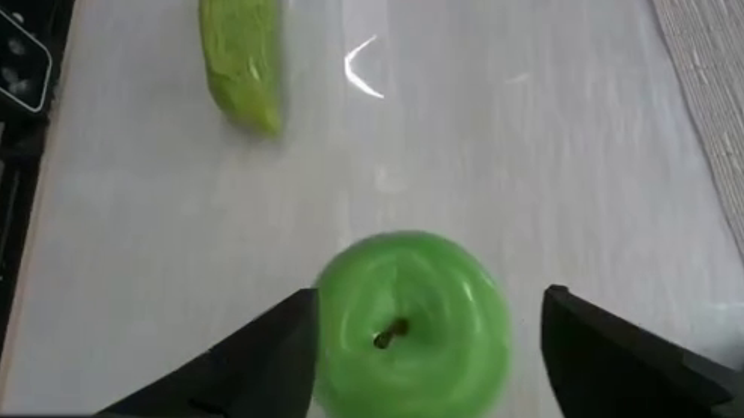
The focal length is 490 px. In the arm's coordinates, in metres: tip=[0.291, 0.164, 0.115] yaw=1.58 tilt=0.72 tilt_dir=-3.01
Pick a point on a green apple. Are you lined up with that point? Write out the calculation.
Green apple: pixel (408, 337)
Where the gripper would land if lowered straight down: (445, 349)
Gap right in the image ~ -0.012 m
Gap up in the image ~ 0.004 m
Image right, in the arm's axes = (cos(yaw), sin(yaw)) = (cos(1.58), sin(1.58)) = (-0.009, 1.000)
Image up, in the arm's axes = (-sin(yaw), cos(yaw)) = (-1.000, -0.009)
Move = gap right * image right + gap up * image up = -0.012 * (-0.009, 1.000) + 0.004 * (-1.000, -0.009) = (-0.004, -0.012) m
Target = tip + move = (0.291, 0.164) + (-0.004, -0.012) = (0.287, 0.152) m
Distance to move = sqrt((-0.004)**2 + (-0.012)**2) = 0.013 m
Lined up (within 0.02 m)? 0.013 < 0.02, so yes
